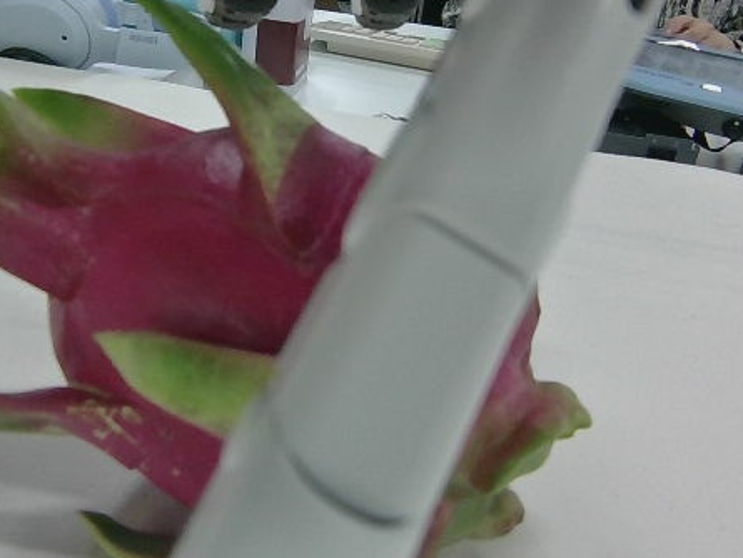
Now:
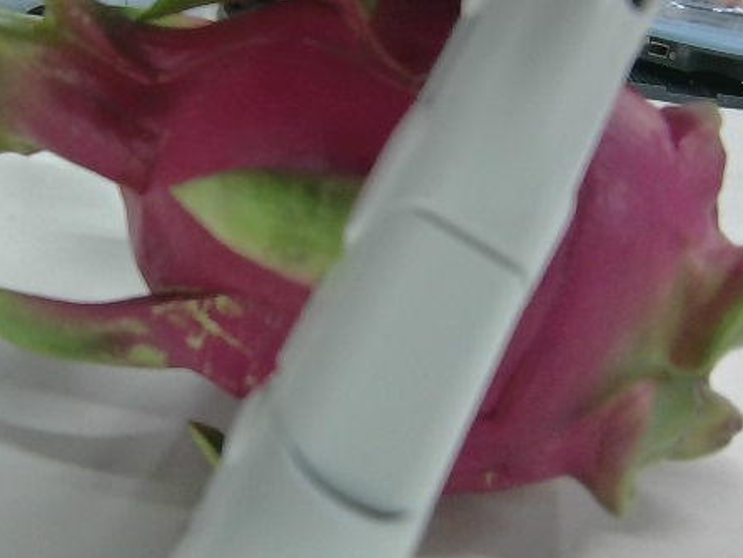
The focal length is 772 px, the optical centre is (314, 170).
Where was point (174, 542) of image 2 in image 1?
out of view
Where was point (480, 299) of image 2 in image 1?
moved
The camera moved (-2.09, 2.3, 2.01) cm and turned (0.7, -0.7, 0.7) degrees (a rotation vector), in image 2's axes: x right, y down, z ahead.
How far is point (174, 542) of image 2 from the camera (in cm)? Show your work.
In image 1: out of view, so can't triangulate
Estimated depth ≈ 14.1 cm
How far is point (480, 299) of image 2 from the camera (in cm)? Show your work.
In image 1: it moved, so can't triangulate
Estimated depth ≈ 6.7 cm
